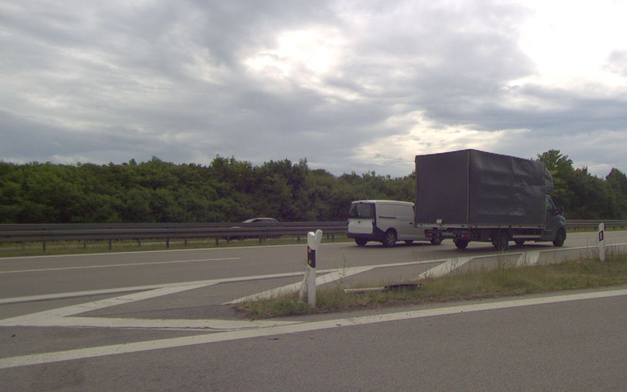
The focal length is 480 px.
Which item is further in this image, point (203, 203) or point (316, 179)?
point (316, 179)

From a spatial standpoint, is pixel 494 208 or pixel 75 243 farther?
pixel 75 243

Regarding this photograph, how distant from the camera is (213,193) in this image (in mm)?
40893

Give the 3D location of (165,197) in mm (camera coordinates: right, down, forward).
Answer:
(-11080, 124, 36568)

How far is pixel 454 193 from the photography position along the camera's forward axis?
50.3 feet

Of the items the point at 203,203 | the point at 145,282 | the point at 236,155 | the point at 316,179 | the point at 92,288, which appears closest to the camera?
the point at 92,288

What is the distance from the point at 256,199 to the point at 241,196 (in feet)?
4.32

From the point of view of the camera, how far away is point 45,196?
32132 millimetres

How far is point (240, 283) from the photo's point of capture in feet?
27.9

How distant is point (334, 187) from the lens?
47.9 meters

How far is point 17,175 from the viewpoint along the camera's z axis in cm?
3312

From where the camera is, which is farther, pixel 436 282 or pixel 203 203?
pixel 203 203

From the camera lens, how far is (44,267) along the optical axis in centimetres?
1062

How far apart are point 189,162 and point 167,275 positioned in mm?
34835

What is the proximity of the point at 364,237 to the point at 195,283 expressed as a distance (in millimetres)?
10524

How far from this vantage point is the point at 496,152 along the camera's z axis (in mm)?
16681

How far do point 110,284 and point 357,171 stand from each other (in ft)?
226

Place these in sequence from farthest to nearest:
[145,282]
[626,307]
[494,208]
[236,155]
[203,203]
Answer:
[236,155]
[203,203]
[494,208]
[145,282]
[626,307]

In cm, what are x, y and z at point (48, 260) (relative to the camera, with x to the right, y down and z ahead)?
(-667, 156, 1234)

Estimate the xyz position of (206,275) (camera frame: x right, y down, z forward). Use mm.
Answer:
(-2140, 1523, 9716)

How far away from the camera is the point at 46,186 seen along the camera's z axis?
3272 centimetres

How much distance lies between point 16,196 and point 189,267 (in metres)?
25.9

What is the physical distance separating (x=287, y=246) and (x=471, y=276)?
29.5 feet
